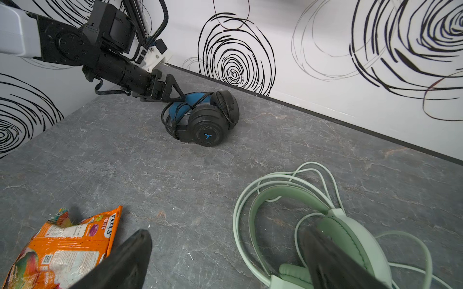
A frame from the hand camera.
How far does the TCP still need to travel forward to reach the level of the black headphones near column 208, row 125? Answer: roughly 285 millimetres
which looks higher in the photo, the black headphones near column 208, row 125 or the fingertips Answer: the black headphones near column 208, row 125
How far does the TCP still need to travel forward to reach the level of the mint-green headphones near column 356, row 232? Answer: roughly 83 millimetres
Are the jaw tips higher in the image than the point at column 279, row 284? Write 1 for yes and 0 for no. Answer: 1
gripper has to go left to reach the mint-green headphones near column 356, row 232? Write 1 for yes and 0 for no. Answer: 0
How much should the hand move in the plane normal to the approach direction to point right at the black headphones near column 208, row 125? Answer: 37 millimetres to the left, 44 millimetres down
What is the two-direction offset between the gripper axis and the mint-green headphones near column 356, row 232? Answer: 180 millimetres to the right, 115 millimetres down
